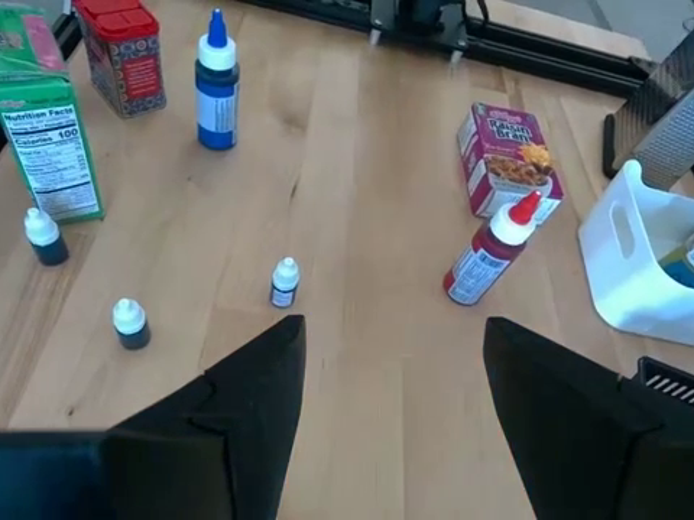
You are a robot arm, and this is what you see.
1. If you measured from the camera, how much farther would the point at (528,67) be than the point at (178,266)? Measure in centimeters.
26.6 centimeters.
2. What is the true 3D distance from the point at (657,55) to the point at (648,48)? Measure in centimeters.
6.9 centimeters.
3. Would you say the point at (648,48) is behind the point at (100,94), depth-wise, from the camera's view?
Yes.
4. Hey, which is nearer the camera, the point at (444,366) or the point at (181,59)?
The point at (444,366).
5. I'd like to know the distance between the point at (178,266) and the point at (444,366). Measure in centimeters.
21.1 centimeters.
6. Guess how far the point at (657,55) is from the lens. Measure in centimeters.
276.1 centimeters.
